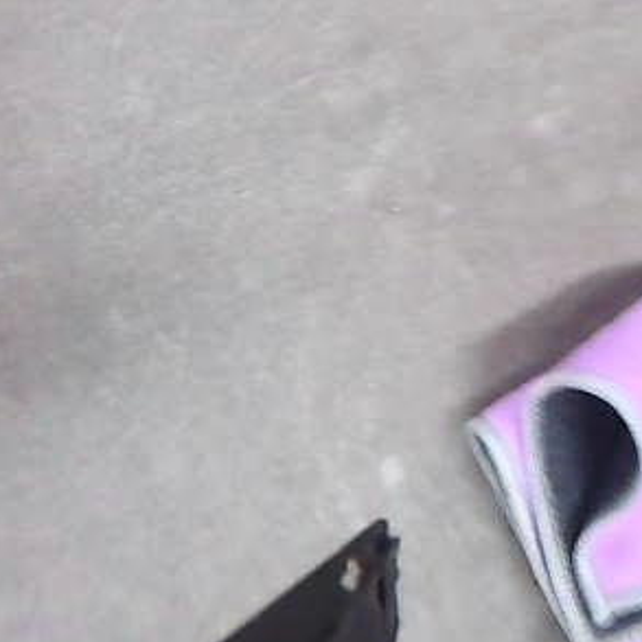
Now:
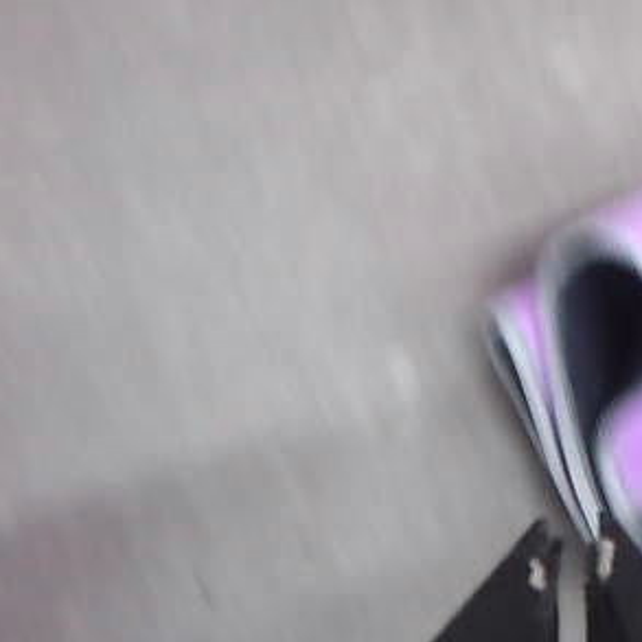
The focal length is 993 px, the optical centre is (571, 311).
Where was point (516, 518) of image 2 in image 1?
[503, 600]
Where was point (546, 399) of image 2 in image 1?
[528, 500]
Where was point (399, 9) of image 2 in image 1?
[360, 69]
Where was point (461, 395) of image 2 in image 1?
[448, 487]
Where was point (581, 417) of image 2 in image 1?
[561, 516]
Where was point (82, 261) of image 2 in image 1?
[77, 391]
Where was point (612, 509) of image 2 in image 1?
[590, 600]
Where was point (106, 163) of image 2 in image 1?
[85, 280]
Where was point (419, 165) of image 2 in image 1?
[393, 249]
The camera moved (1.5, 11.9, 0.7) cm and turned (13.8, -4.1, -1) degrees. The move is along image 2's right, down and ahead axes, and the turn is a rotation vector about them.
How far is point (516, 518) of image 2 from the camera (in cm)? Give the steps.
Same point in image 1: (503, 600)
Lens distortion: small
Without the rotation = (503, 600) rotated by (-13.8, 4.1, 1) degrees = (563, 883)
Disparity in y = 883 - 518 = 365 px
Pixels from centre = 883 - 311 = 572 px
Depth = (focal length * move down - pixels from centre * move ahead) / disparity = (993 * 11.9 - 572 * 0.7) / 365 = (11816.7 - 400.4) / 365 = 11416.3 / 365 = 31.3 cm
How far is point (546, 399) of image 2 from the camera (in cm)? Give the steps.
Same point in image 1: (528, 500)
Lens distortion: small
Without the rotation = (528, 500) rotated by (-13.8, 4.1, 1) degrees = (593, 765)
Disparity in y = 765 - 399 = 366 px
Pixels from centre = 765 - 311 = 454 px
Depth = (focal length * move down - pixels from centre * move ahead) / disparity = (993 * 11.9 - 454 * 0.7) / 366 = (11816.7 - 317.8) / 366 = 11498.9 / 366 = 31.4 cm
